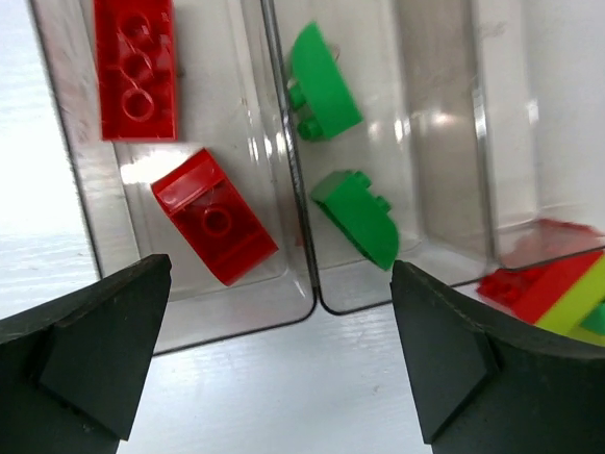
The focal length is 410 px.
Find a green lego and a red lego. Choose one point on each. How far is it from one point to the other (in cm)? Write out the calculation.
Green lego: pixel (342, 195), depth ≈ 18.5 cm
Red lego: pixel (196, 195), depth ≈ 18.3 cm
Offset across the image ≈ 6.5 cm
Depth offset = 18.5 − 18.3 = 0.2 cm
Distance = √(offset across the image² + depth offset²) = √(6.5² + 0.2²) = 6.5 cm
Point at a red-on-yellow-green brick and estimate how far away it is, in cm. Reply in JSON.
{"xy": [601, 278], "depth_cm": 22.3}
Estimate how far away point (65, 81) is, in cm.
18.9
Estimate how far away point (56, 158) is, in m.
0.192
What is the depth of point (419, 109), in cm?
22.3
